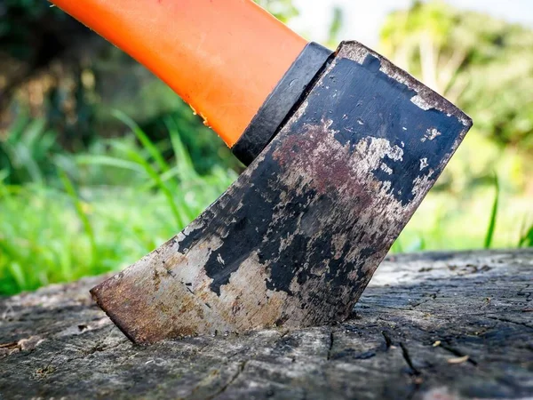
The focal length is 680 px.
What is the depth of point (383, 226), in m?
0.343
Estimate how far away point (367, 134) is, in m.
0.346
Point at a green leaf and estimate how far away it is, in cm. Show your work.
Position in the image: (492, 215)
Opposite edges: (488, 248), (495, 173)
Size in the image = √((495 - 488)² + (248 - 173)²) = 75 px
Real size ≈ 6.0 cm
Depth = focal length × real size / size in the image = 680 × 6.0 / 75 = 54.4 cm
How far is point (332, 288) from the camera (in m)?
0.343
